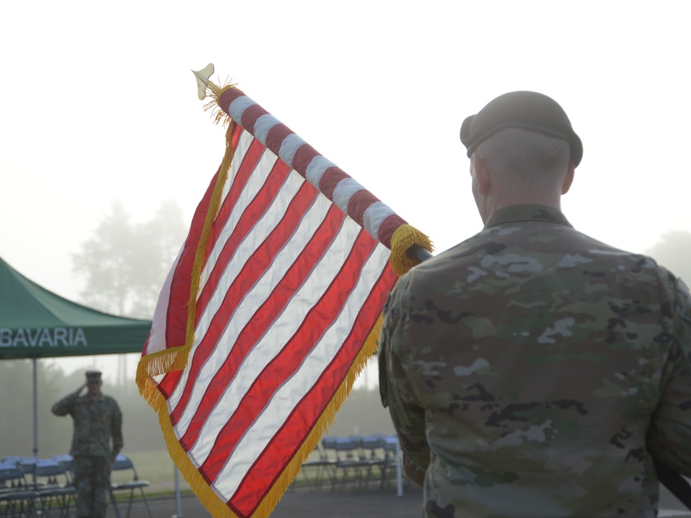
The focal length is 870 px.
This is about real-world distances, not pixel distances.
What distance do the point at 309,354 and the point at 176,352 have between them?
0.73 metres

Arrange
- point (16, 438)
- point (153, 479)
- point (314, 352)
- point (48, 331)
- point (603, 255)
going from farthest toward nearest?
point (16, 438)
point (153, 479)
point (48, 331)
point (314, 352)
point (603, 255)

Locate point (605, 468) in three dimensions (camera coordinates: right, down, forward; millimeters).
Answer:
(542, 437, 1814)

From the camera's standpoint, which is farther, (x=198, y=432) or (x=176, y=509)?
(x=176, y=509)

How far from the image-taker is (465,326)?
76.2 inches

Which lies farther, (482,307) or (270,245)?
(270,245)

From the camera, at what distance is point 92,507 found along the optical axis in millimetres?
10444

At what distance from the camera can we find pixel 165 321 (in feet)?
14.6

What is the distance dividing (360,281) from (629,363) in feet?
7.34

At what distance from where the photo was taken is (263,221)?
4.49 m

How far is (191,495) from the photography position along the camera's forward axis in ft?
52.1

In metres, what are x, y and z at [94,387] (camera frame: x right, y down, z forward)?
(-3.14, 1.61, 11.00)

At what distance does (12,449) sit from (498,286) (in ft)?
93.8

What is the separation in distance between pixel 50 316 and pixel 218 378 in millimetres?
7268

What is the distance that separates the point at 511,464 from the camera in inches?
73.2

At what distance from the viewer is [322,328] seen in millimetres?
4111

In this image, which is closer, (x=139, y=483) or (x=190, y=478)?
(x=190, y=478)

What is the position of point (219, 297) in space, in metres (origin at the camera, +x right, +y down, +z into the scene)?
(-0.64, 0.19, 4.48)

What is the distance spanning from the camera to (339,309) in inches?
161

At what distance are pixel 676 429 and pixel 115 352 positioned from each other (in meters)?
9.45

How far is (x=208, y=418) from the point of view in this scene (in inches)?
168

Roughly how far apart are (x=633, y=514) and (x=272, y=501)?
2.37m

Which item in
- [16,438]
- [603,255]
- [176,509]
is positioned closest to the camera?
[603,255]
